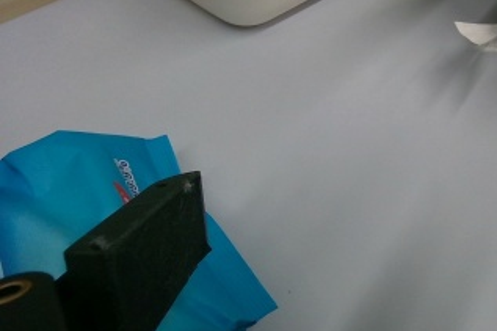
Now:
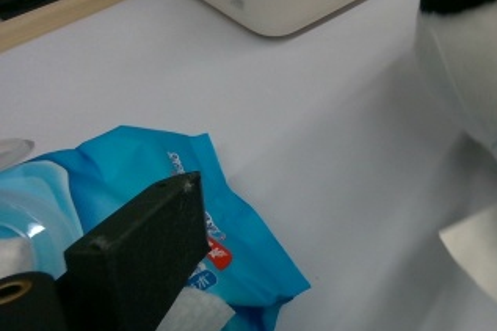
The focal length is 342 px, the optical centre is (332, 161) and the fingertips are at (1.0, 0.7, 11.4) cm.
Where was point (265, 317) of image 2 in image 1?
out of view
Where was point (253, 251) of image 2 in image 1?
[212, 271]
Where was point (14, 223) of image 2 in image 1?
out of view
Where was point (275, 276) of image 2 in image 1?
[236, 299]
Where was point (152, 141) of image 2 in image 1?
[96, 148]
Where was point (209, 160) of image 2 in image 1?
[168, 167]
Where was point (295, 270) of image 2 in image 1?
[260, 289]
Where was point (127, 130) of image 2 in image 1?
[66, 136]
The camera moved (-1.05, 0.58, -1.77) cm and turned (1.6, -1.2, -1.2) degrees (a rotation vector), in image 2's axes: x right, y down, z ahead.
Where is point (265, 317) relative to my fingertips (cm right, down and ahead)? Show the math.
Match in image 1: out of view, so can't triangulate
Depth by eye: about 14.7 cm
Right of the camera = (x - centre x) * depth / focal length = (265 - 332) * 14.7 / 342 = -2.9 cm
Down from the camera = (y - centre y) * depth / focal length = (317 - 161) * 14.7 / 342 = 6.7 cm
Offset = (right, down, depth) - fingertips = (-2.9, 6.7, 14.7) - (1.0, 0.7, 11.4) = (-3.9, 6.0, 3.3) cm
Between the fingers? no
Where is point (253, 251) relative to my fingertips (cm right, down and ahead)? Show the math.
Match in image 1: (212, 271)
Lens distortion: small
With the camera's turn undone = (212, 271) rotated by (-1.6, 1.2, 1.2) degrees = (217, 278)
Disparity in x = 217 - 253 = -36 px
Pixels from centre = 217 - 332 = -115 px
Depth = (focal length * move right - pixels from centre * move ahead) / disparity = (342 * (-1.05) - (-115) * (-1.77)) / (-36) = (-359.1 - 203.55) / (-36) = -562.65 / (-36) = 15.6 cm
Right of the camera = (x - centre x) * depth / focal length = (253 - 332) * 15.6 / 342 = -3.6 cm
Down from the camera = (y - centre y) * depth / focal length = (251 - 161) * 15.6 / 342 = 4.1 cm
Offset = (right, down, depth) - fingertips = (-3.6, 4.1, 15.6) - (1.0, 0.7, 11.4) = (-4.6, 3.4, 4.2) cm
Between the fingers? no
